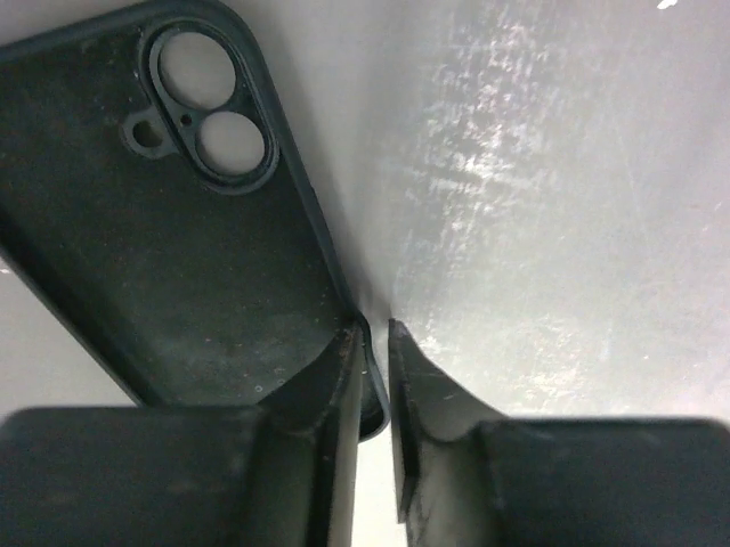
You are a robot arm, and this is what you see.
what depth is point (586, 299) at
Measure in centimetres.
About 16.0 cm
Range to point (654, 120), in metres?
About 0.124 m
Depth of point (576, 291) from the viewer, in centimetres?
About 15.7 cm
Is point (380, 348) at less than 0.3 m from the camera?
Yes
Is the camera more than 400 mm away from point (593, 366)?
No
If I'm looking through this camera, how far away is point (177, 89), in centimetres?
About 10.2 cm
